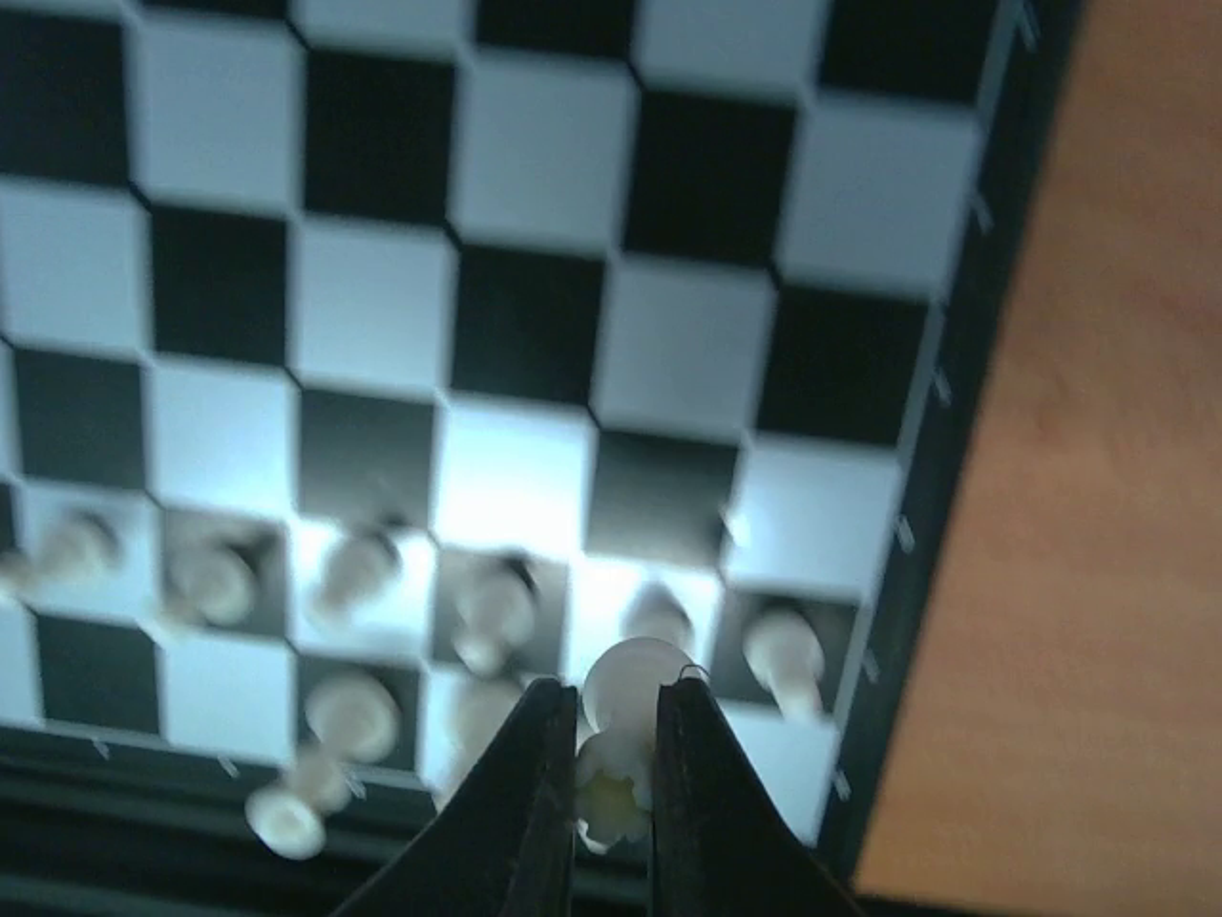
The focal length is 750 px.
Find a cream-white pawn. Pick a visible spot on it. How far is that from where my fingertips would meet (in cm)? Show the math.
Where the fingertips would meet: at (620, 722), depth ≈ 9.5 cm
Cream-white pawn: at (783, 650), depth ≈ 15.7 cm
Ahead = object depth - fingertip depth = 15.7 - 9.5 = 6.2 cm
Right of the fingertips ≈ 3.5 cm
Down from the fingertips ≈ 0.7 cm
Total distance = √(ahead² + right² + down²) = √(6.2² + 3.5² + 0.7²) = 7.2 cm
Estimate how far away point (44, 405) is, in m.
0.16
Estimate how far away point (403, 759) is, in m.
0.18
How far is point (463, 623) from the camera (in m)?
0.17
